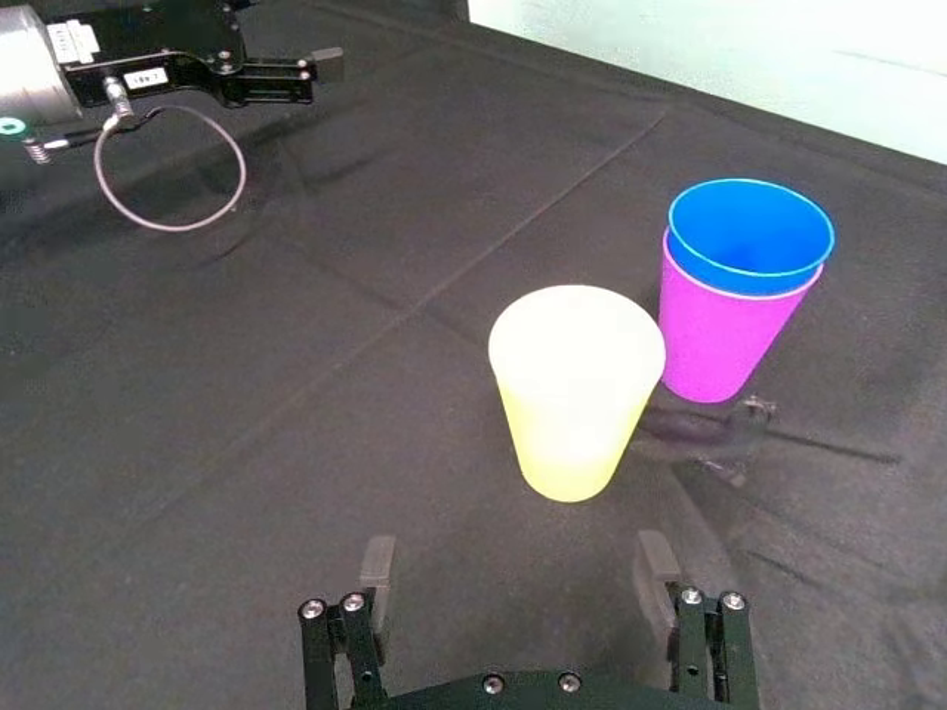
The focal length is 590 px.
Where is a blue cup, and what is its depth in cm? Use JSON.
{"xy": [747, 238], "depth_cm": 27.0}
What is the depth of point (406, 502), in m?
0.269
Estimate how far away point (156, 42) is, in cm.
32.3
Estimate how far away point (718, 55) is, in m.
0.731
